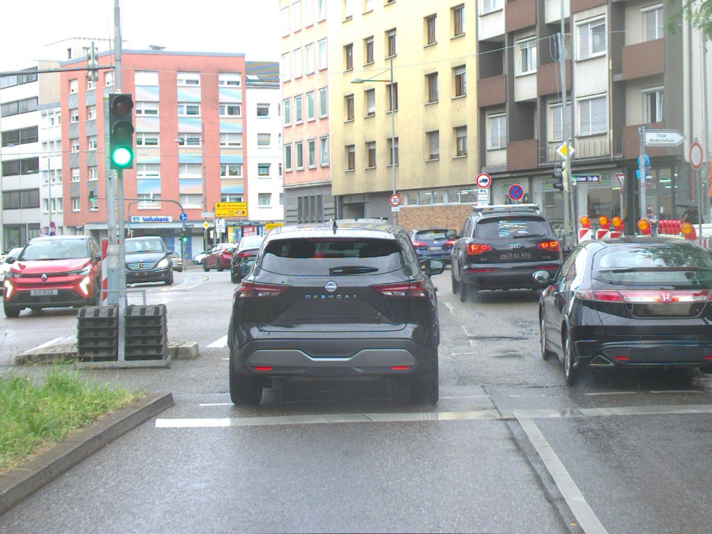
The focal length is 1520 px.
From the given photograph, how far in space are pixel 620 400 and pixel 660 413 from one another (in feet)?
2.13

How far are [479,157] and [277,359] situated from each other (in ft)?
189

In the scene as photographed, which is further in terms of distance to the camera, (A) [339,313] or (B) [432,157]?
(B) [432,157]

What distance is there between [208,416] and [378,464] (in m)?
2.87

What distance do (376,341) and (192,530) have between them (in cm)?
463

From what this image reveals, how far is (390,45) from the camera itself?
7983 centimetres

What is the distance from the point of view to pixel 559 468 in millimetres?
9996

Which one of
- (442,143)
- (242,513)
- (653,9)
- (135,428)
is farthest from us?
(442,143)

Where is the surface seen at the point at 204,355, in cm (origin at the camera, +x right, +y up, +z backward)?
(-178, -104, -1801)

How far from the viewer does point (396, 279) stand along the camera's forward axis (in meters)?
12.4

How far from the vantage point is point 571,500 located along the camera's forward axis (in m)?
8.72

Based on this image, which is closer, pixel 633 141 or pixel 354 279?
pixel 354 279

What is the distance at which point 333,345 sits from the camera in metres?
12.4

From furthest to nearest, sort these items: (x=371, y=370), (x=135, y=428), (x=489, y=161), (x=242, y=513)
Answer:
(x=489, y=161) > (x=371, y=370) > (x=135, y=428) > (x=242, y=513)

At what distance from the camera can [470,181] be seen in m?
70.4

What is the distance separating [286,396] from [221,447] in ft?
5.30

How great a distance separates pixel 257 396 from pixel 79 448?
113 inches

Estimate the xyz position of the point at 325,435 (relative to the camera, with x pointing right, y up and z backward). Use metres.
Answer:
(-0.24, -1.29, -11.76)

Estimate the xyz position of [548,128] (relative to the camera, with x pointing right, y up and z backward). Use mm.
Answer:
(8196, 5885, -65047)

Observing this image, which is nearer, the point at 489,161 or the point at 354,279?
the point at 354,279

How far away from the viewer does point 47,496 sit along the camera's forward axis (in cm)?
883

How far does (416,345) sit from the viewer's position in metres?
12.4

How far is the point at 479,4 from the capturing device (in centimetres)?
6879
